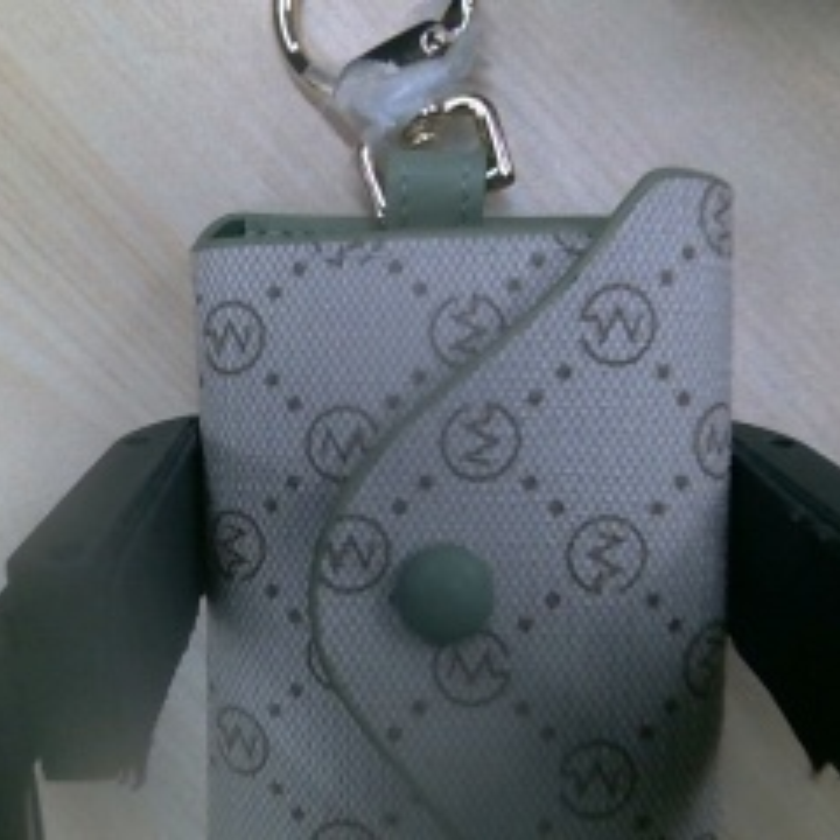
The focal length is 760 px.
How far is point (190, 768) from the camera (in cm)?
11.4
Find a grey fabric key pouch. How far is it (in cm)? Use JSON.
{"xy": [467, 376], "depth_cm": 7.9}
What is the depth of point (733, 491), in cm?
8.1
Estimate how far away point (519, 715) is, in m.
0.07
